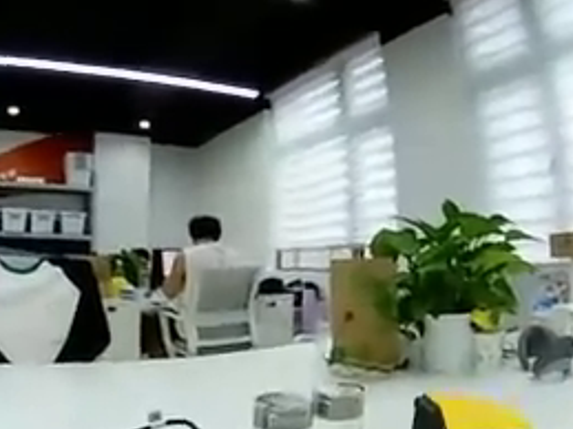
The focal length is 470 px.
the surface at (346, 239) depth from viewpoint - 3.687 metres.
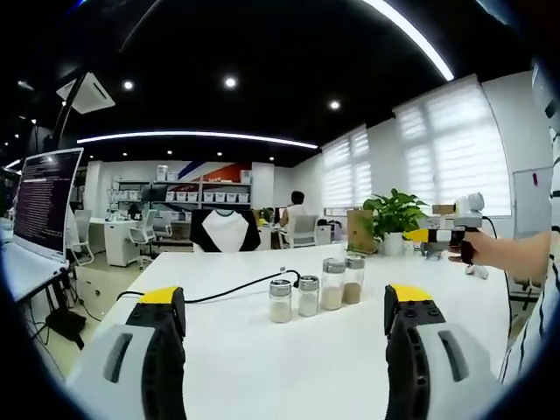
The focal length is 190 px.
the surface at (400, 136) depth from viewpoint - 2.327 metres.
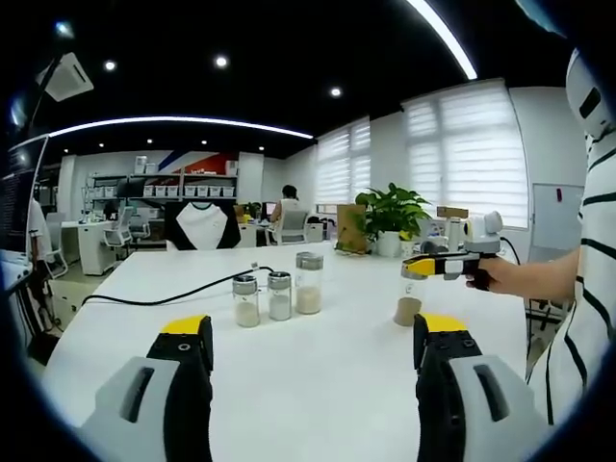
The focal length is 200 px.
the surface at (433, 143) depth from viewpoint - 2.134 metres.
